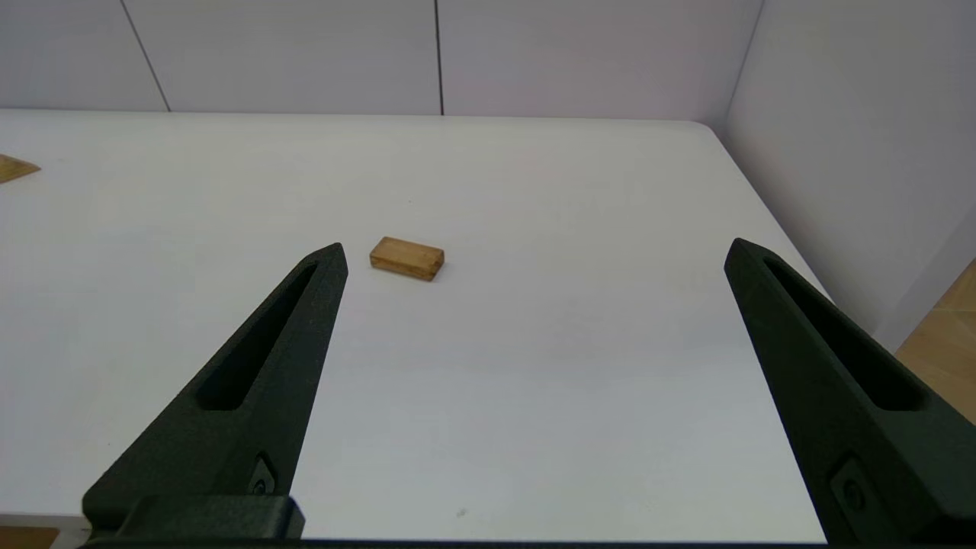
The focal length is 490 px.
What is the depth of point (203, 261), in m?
0.424
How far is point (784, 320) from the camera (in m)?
0.096
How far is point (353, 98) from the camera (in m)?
0.647
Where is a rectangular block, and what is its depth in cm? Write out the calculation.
Location: (408, 258)
Endpoints: (372, 249), (440, 266)
Size in the image = √((440 − 372)² + (266 − 249)²) = 70 px
Real size ≈ 5.9 cm
Depth = focal length × real size ÷ size in the image = 490 × 5.9 ÷ 70 = 41.3 cm
